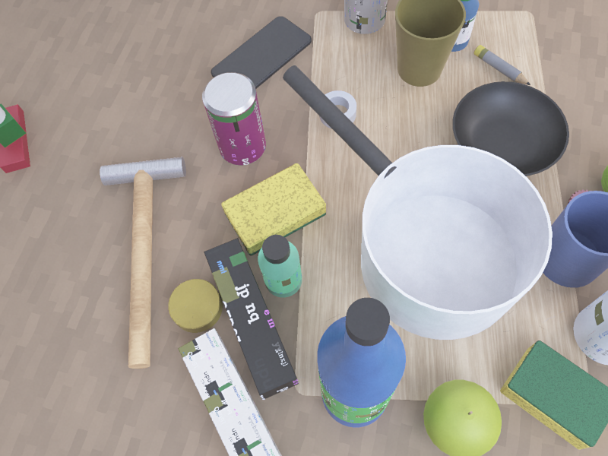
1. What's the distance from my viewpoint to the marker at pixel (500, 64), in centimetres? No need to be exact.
84 centimeters
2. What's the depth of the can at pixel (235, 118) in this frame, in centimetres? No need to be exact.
71 centimeters
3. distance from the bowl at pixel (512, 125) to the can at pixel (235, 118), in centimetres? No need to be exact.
38 centimeters
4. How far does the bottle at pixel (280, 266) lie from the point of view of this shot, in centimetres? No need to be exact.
65 centimeters
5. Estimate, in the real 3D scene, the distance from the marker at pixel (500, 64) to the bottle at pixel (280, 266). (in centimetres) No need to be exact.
46 centimeters
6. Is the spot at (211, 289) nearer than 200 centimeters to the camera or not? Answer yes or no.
yes
